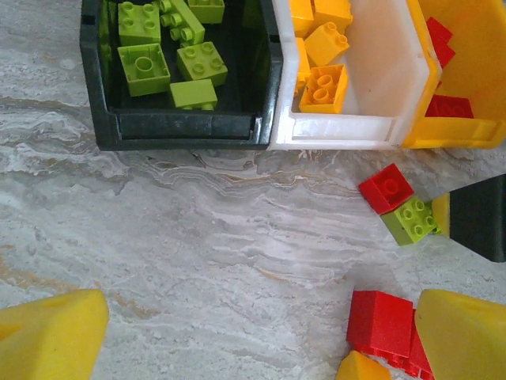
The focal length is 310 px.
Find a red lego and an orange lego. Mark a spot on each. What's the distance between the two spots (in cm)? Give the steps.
Red lego: pixel (381, 321), depth: about 21.7 cm
Orange lego: pixel (362, 369), depth: about 21.4 cm
Gap in the image plane: about 3.5 cm
Depth gap = 21.7 - 21.4 = 0.3 cm
Total distance = sqrt(gap in the image plane^2 + depth gap^2) = sqrt(3.5^2 + 0.3^2) = 3.5 cm
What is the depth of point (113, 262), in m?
0.212
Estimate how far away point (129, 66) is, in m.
0.233
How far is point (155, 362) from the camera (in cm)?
20.0
